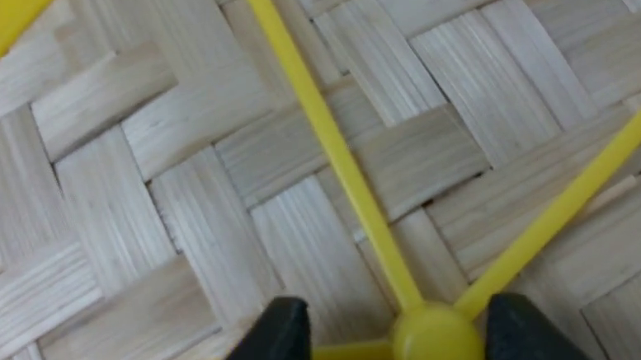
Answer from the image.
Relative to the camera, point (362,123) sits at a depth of 13.3 cm.
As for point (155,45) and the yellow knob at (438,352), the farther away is point (155,45).
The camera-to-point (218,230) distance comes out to 13.0 cm.
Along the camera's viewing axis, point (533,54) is 13.4 cm out.
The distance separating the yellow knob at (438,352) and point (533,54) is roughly 5.7 cm.
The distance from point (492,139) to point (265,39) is 4.5 cm.
